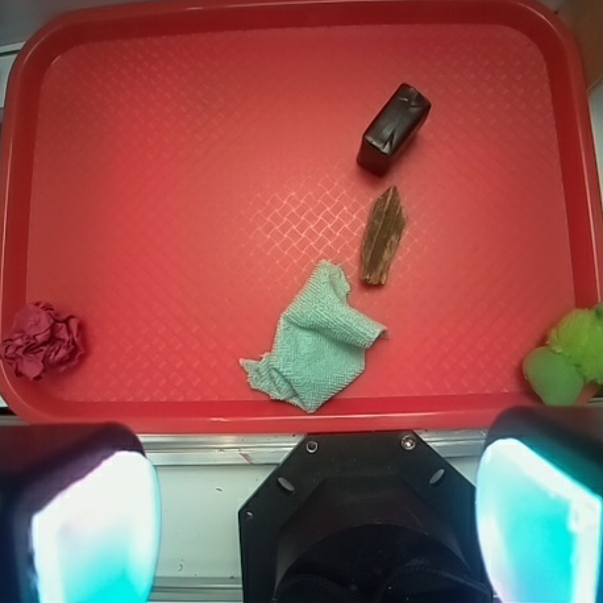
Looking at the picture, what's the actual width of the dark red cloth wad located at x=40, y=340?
~4.7 centimetres
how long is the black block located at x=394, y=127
~5.7 centimetres
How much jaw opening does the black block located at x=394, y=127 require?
~2.6 centimetres
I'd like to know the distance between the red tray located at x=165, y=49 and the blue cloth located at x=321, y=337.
~23.8 centimetres
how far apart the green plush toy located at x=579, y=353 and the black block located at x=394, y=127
~17.2 centimetres
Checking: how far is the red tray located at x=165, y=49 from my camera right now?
~30.9 centimetres
